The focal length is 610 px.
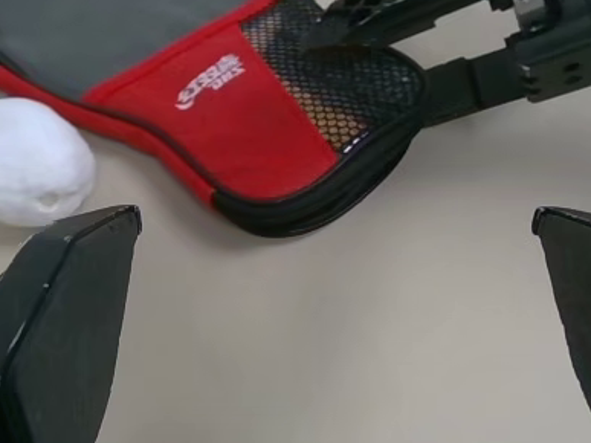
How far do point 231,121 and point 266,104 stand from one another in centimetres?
1.8

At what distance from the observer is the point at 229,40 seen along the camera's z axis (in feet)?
0.973

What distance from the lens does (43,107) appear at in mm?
261

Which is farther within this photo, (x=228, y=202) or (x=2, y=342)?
(x=228, y=202)

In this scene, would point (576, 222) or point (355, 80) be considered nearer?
point (576, 222)

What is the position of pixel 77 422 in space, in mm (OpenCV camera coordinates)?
(-26, 24, 74)

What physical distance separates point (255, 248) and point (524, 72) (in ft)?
0.415

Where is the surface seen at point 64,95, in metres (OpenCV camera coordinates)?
(-0.109, -0.060, 0.281)

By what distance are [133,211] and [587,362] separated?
7.4cm

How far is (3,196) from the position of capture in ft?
0.778

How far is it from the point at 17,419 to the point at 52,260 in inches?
0.72

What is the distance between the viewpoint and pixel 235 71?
0.282m

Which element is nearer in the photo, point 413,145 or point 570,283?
point 570,283

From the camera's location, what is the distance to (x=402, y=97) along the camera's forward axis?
26.7cm

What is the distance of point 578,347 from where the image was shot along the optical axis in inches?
3.61

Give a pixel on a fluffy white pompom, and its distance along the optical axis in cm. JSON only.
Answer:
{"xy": [14, 162], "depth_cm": 23.9}

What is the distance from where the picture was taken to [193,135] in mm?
265

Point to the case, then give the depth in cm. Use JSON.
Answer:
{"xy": [190, 87], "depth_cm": 27.9}

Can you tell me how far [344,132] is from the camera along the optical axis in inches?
10.21
